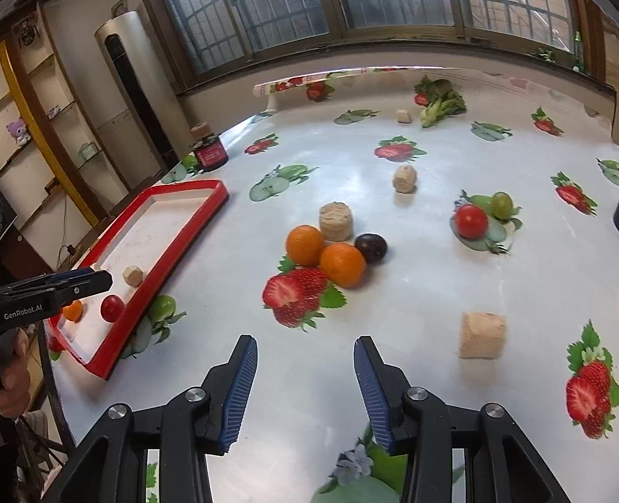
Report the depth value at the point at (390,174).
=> The camera sees the point at (390,174) at a depth of 0.318 metres.
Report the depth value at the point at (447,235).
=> The camera sees the point at (447,235) at a depth of 0.230 metres.
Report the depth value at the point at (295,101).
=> The camera sees the point at (295,101) at a depth of 0.626 metres.
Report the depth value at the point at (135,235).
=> The camera sees the point at (135,235) at a depth of 0.380 metres.
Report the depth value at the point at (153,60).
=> The camera sees the point at (153,60) at a depth of 1.372 metres.
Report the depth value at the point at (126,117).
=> The camera sees the point at (126,117) at a depth of 1.663 metres.
